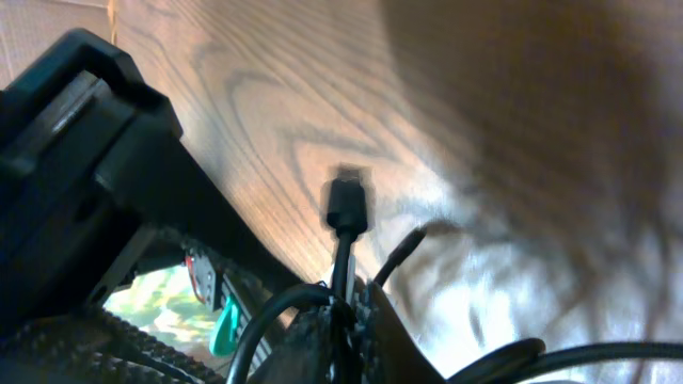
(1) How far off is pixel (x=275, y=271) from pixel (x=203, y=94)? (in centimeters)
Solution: 34cm
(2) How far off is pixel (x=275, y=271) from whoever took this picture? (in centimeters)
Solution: 10cm
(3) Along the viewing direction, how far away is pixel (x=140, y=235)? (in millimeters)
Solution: 115mm
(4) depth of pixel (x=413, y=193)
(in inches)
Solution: 7in
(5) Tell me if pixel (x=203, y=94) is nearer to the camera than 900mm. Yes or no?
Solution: Yes
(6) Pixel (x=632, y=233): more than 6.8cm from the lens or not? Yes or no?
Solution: Yes
